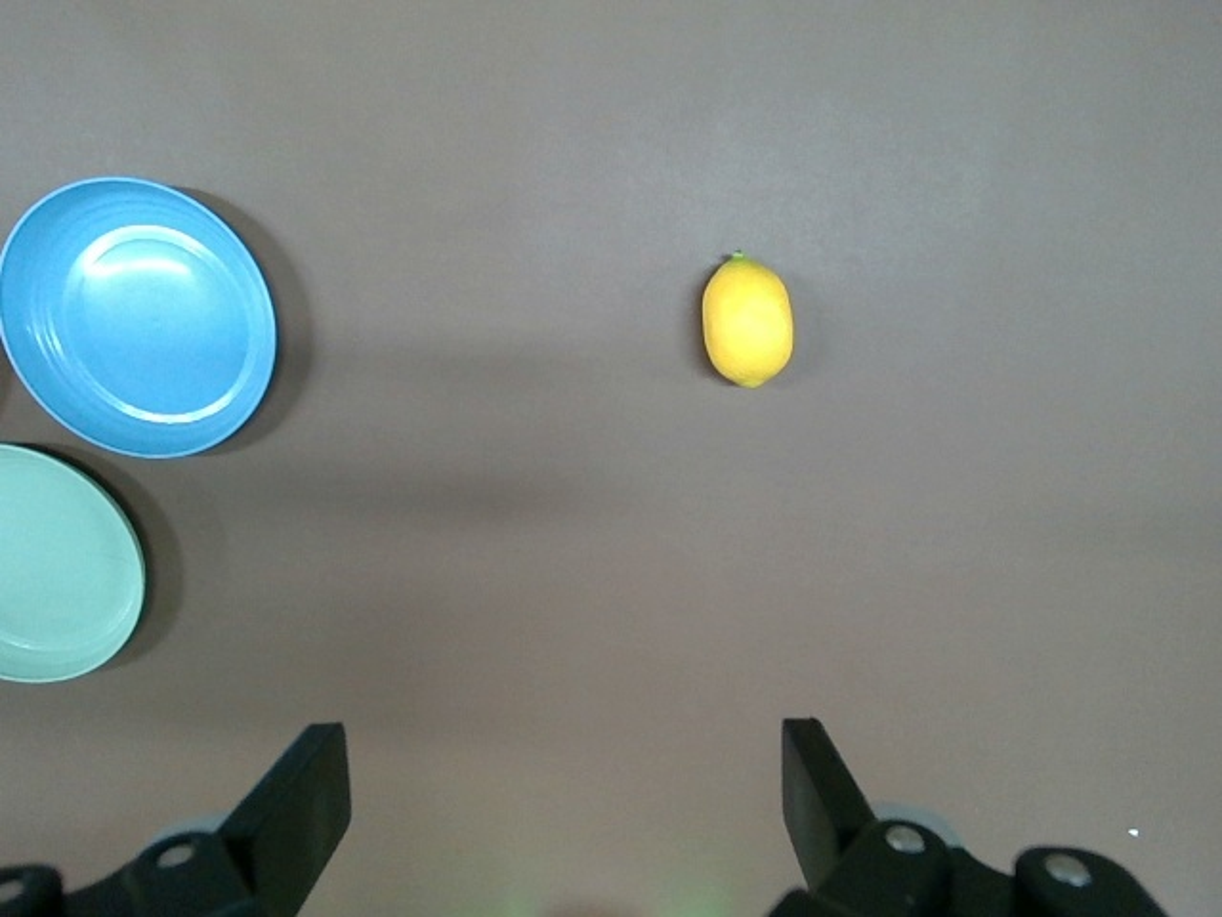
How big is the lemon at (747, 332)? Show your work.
True size ≈ 8.7 cm
Edge pixels: (747, 258), (747, 386)
Size in pixels = 386 − 258 = 128 px
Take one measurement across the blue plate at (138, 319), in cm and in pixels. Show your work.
True size ≈ 19.9 cm
Edge pixels: (138, 180), (138, 455)
Size in pixels = 455 − 180 = 275 px
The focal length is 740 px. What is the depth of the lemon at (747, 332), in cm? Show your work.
Depth = focal length × true size / size in pixels = 740 × 8.7 / 128 = 50.3 cm
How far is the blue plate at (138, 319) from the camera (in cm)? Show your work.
Depth = focal length × true size / size in pixels = 740 × 19.9 / 275 = 53.5 cm
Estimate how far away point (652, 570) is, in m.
0.594
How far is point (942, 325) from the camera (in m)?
0.545
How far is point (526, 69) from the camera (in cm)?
50.6
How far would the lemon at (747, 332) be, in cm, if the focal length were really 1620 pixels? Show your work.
Depth = focal length × true size / size in pixels = 1620 × 8.7 / 128 = 110.1 cm
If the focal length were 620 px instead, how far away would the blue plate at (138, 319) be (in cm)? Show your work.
Depth = focal length × true size / size in pixels = 620 × 19.9 / 275 = 44.9 cm
